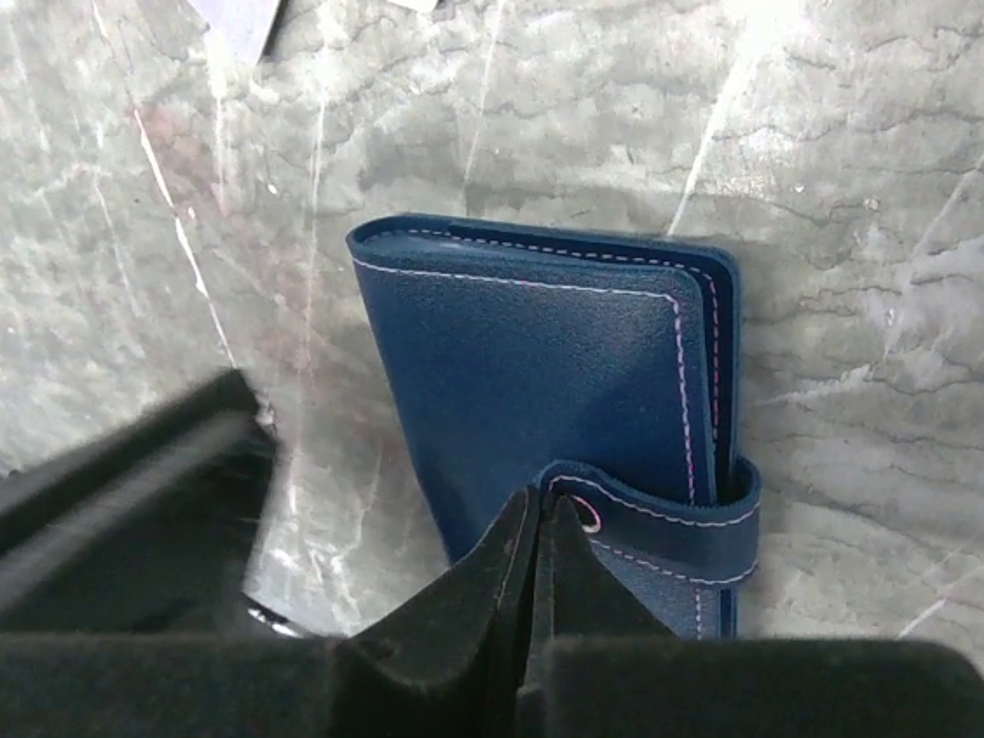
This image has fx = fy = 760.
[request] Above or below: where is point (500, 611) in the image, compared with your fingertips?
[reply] Below
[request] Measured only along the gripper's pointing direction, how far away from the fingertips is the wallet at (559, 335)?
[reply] Roughly 12 mm
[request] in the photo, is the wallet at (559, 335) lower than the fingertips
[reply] No
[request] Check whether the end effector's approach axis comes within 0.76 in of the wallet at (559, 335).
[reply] No
